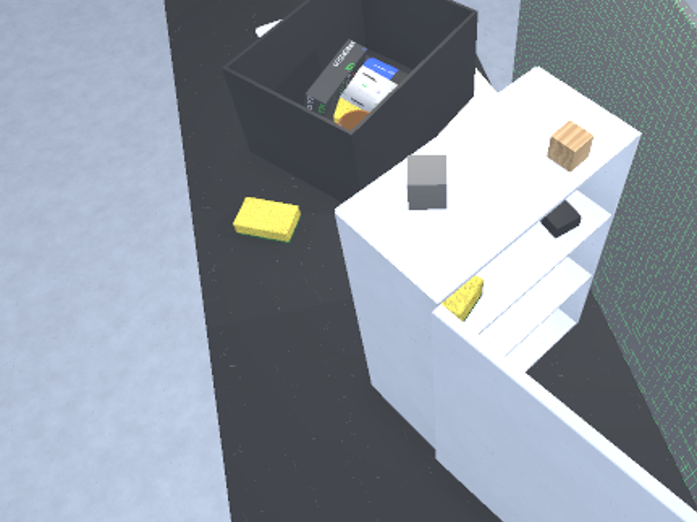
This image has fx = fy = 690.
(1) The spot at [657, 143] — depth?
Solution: It's roughly 1.45 metres from the lens.
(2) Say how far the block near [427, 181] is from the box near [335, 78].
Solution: My estimate is 0.69 metres.
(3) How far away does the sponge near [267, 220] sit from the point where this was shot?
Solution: Roughly 1.34 metres.
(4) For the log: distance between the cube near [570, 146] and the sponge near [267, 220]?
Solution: Around 0.72 metres.
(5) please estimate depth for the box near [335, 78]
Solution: Approximately 1.36 metres.
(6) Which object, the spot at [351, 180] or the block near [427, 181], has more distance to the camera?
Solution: The spot at [351, 180] is deeper.
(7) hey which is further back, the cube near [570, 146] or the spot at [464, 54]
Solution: Looks like the spot at [464, 54].
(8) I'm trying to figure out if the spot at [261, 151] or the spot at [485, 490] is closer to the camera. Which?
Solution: It's the spot at [485, 490].
